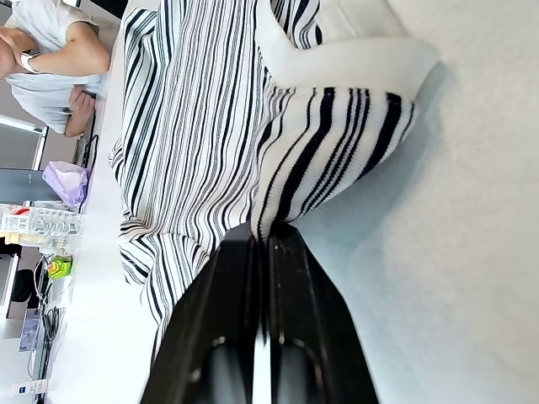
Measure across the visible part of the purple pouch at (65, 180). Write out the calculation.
True size ~ 9.2 cm
Opposite edges: (60, 197), (71, 164)
Apparent size = sqrt((71 - 60)**2 + (197 - 164)**2) = 35 px
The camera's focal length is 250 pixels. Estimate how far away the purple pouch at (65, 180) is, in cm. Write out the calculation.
Depth = focal length * true size / apparent size = 250 * 9.2 / 35 = 65.7 cm
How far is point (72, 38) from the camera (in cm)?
74.8
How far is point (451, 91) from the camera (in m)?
0.081
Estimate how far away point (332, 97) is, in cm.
8.3
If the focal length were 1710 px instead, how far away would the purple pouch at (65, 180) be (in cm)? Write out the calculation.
Depth = focal length * true size / apparent size = 1710 * 9.2 / 35 = 449.5 cm
